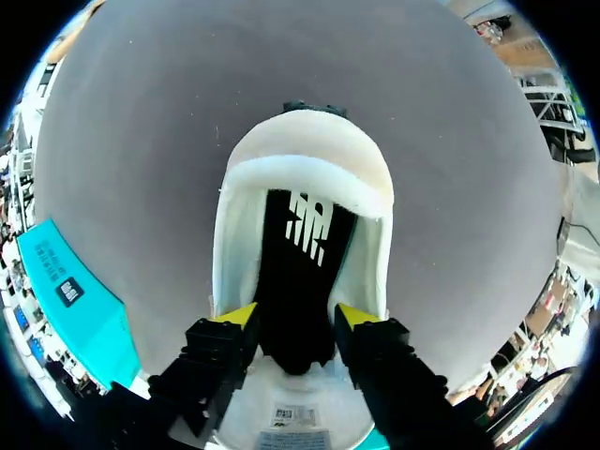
Q: Which is closer to the camera if you compare the spot at pixel [208, 225] and the black foam insole at [305, 254]?
A: black foam insole at [305, 254]
Q: What's the distance from my viewpoint to the dark table at [450, 169] in inches? Digits only.
A: 6
Q: I want to know how far the spot at pixel [177, 141] is from the camera. Measure in inches. Digits only.
A: 6
Q: Tell me the distance from the camera to the spot at pixel [315, 256]. Measure in inches. Digits only.
A: 5
Q: Which object has the greater depth, the spot at pixel [136, 309] or the spot at pixel [337, 63]?
A: spot at pixel [136, 309]
Q: What depth does the camera see the spot at pixel [467, 202] at in inches? Digits only.
A: 6
Q: is the spot at pixel [309, 252] further away than 7 inches from cam
A: No
